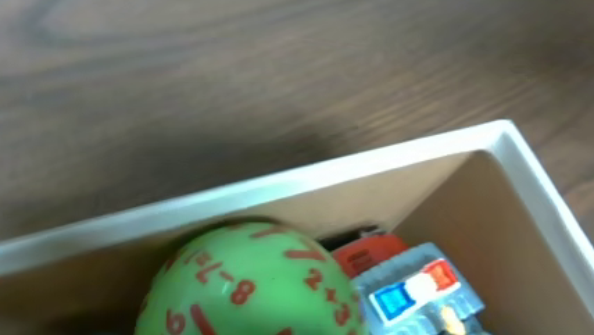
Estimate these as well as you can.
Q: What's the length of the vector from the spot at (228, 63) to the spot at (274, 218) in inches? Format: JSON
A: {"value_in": 6.1}
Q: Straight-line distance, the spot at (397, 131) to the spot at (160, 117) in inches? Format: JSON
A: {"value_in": 5.4}
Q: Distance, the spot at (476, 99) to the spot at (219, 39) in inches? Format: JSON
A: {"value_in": 6.5}
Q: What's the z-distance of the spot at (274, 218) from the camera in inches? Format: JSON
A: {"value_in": 5.7}
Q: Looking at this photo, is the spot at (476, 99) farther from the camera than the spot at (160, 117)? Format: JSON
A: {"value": true}
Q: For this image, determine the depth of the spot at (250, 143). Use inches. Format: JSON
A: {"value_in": 9.8}
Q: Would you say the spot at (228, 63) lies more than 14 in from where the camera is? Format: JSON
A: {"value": false}
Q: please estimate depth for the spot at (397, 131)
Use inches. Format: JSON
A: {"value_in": 10.7}
